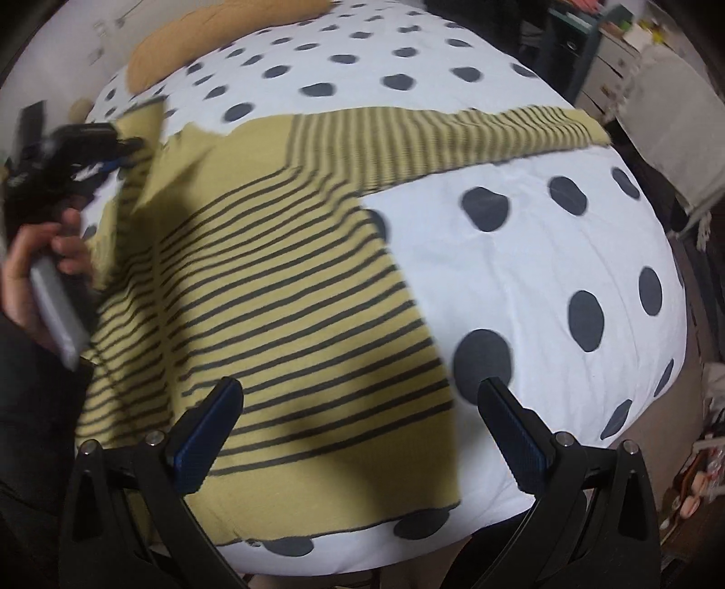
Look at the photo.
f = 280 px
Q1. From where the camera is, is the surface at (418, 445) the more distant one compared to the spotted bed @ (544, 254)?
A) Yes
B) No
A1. B

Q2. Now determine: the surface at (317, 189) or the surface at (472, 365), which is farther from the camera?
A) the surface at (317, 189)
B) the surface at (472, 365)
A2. A

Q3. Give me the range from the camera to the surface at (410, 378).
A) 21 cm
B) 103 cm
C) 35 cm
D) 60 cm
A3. A

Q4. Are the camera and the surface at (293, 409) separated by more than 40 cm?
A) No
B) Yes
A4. A

